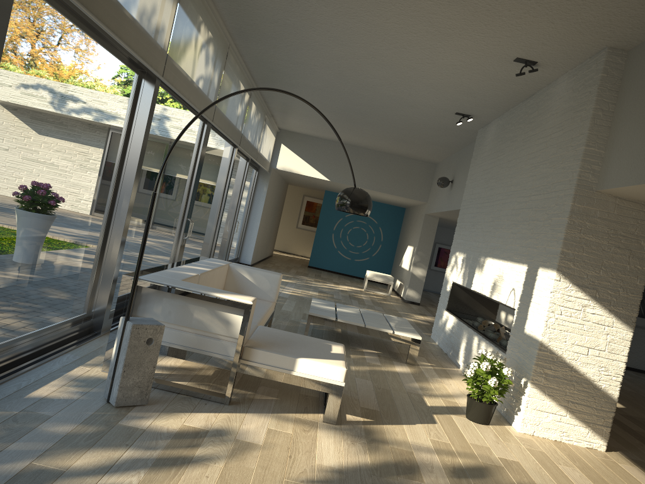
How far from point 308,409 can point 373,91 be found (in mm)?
4587

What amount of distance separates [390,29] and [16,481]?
14.1 ft

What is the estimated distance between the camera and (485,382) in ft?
14.2

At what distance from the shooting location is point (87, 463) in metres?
2.42

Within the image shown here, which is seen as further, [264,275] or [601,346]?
[264,275]

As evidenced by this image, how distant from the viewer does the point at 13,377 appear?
3169 mm

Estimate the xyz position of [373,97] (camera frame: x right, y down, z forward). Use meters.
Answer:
(0.69, -1.84, 7.50)

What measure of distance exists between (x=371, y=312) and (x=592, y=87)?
369cm

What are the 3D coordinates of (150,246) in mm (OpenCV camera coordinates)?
(-1633, 113, 5316)

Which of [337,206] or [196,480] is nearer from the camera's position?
[196,480]

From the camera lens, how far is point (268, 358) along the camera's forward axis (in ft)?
11.8

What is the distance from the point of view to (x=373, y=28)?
16.4 ft

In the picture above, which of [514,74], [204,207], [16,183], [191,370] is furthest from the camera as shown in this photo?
[204,207]

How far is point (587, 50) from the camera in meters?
4.43

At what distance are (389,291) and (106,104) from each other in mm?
9465

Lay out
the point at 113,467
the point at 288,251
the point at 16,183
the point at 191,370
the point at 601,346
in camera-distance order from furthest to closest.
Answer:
the point at 288,251 > the point at 601,346 > the point at 191,370 > the point at 16,183 > the point at 113,467

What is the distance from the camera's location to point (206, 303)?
3.58m

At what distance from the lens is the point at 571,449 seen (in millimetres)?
4197

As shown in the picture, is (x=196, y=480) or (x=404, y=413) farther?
(x=404, y=413)

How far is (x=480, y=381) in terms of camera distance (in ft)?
14.2

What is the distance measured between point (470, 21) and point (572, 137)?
126 cm

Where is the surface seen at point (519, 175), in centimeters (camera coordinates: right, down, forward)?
(201, -60, 570)

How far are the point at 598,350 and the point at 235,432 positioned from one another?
2890mm
